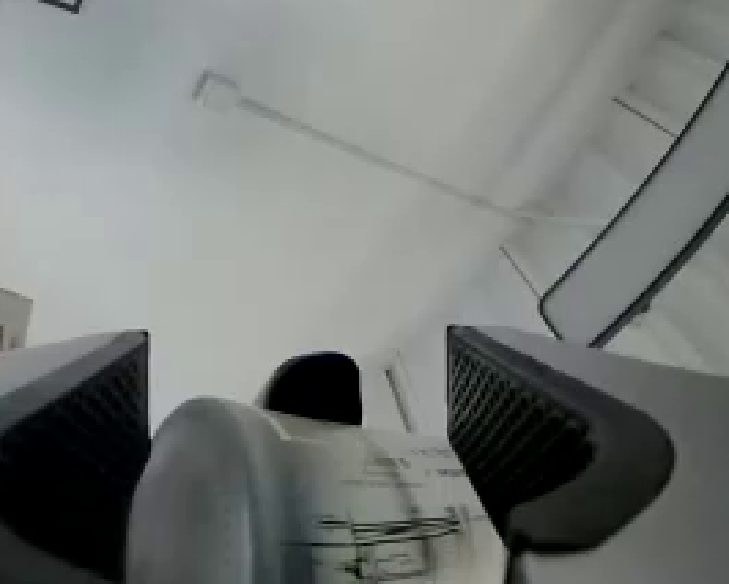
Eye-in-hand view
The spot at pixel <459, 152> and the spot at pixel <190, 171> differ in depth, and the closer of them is the spot at pixel <190, 171>.
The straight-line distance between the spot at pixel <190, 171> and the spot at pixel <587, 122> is 1.69 m.
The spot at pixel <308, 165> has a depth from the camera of 1.41 m.
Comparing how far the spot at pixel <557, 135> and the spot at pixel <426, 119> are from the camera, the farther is the spot at pixel <557, 135>.
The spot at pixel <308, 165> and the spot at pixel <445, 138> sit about 0.54 m from each other.
